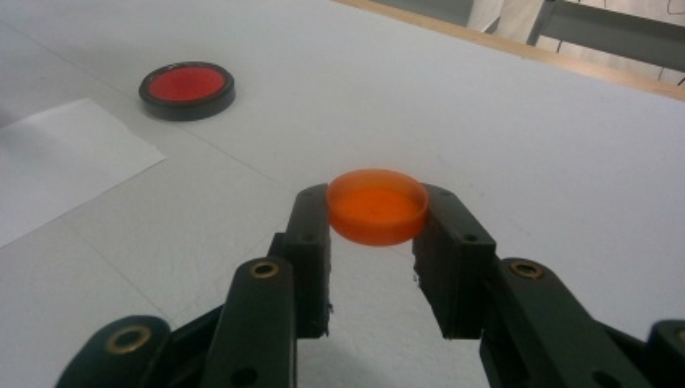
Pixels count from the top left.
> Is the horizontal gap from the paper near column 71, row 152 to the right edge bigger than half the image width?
Yes
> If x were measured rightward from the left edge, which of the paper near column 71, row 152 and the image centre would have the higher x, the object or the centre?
The centre
